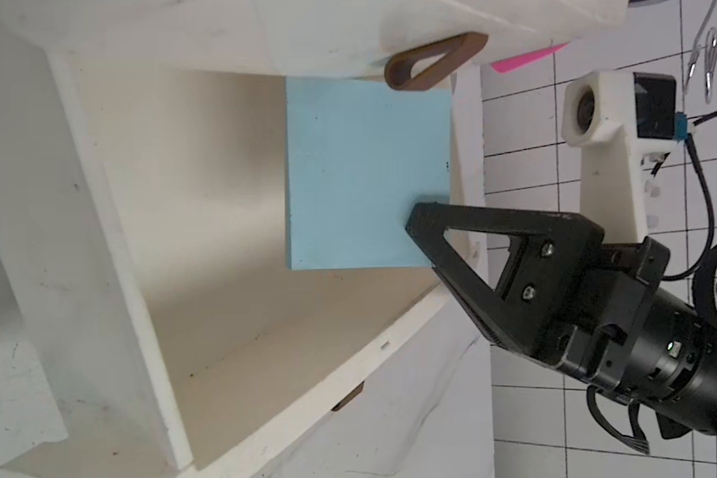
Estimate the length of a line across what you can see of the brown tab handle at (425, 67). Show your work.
Real size ≈ 3.6 cm
Opposite edges: (385, 80), (480, 50)
Size in the image = √((480 − 385)² + (80 − 50)²) = 100 px
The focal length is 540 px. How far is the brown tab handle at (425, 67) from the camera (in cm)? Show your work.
Distance from the camera = focal length × real size / size in the image = 540 × 3.6 / 100 = 19.4 cm
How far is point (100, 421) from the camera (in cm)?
18.2
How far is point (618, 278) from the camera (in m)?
0.215
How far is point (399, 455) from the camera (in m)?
0.578
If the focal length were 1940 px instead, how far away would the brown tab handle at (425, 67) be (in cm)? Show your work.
Distance from the camera = focal length × real size / size in the image = 1940 × 3.6 / 100 = 69.8 cm
